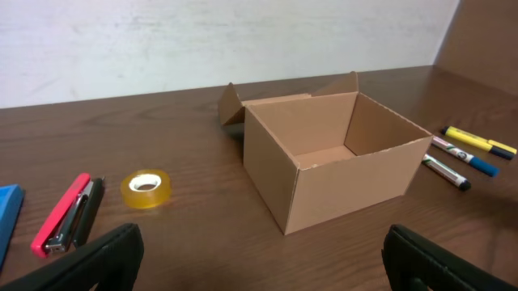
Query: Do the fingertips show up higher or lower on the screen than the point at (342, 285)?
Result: In the picture, the fingertips appear higher than the point at (342, 285).
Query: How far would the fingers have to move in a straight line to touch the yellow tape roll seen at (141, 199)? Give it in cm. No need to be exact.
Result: 26 centimeters, roughly.
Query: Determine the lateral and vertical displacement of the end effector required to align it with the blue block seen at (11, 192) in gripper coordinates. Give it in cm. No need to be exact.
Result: Aligning the claw with the blue block seen at (11, 192) in the tool frame takes 28 centimeters left and 10 centimeters down.
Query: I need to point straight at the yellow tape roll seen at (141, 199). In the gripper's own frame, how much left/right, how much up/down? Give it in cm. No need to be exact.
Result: It's 14 centimeters left and 12 centimeters down in the gripper's frame.
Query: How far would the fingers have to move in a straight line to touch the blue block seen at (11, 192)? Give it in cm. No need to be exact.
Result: 34 centimeters, roughly.
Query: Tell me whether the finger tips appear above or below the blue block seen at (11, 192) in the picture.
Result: The finger tips appear below the blue block seen at (11, 192) in the picture.
